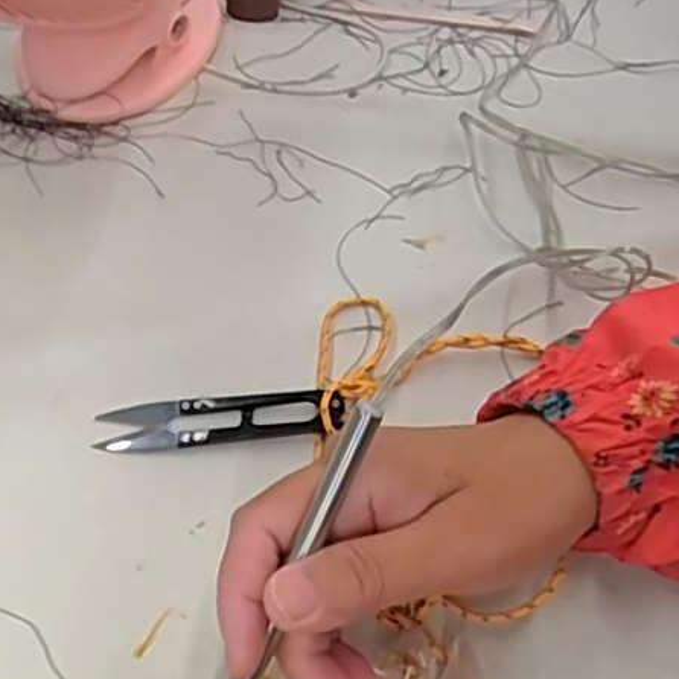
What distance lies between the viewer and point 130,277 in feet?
1.307

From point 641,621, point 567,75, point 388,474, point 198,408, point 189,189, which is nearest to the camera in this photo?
point 388,474

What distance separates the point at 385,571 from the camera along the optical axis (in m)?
0.258

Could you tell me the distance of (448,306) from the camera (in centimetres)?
38.9

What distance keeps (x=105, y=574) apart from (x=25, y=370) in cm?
9.9

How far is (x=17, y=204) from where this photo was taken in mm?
415

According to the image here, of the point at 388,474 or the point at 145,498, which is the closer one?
the point at 388,474

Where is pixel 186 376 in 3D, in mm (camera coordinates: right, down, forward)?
(-67, 16, 371)

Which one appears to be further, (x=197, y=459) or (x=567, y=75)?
(x=567, y=75)

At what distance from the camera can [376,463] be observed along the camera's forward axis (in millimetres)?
266

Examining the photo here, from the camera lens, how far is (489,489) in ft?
0.886

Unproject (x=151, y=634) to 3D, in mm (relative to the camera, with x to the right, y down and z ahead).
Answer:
(-70, 108, 317)

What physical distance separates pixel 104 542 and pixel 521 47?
0.339 m

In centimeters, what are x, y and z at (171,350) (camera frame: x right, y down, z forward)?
(-7.5, 0.5, 37.9)

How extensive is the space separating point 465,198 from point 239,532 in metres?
0.226

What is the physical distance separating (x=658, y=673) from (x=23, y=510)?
0.797ft

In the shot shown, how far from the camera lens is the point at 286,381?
1.216 feet

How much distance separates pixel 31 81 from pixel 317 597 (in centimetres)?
32.6

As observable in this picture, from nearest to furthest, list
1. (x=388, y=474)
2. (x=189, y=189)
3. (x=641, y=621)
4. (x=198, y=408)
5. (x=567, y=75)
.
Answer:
(x=388, y=474) < (x=641, y=621) < (x=198, y=408) < (x=189, y=189) < (x=567, y=75)

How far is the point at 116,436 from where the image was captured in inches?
14.01

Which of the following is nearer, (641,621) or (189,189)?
(641,621)

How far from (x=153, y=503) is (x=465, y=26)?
31.5cm

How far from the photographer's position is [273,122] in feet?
1.455
